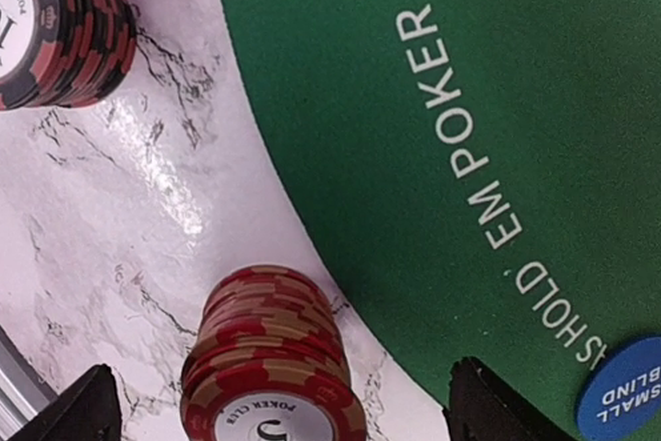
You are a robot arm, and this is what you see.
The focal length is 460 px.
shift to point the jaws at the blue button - 0.128 meters right, 0.040 meters down
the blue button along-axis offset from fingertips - 0.010 meters
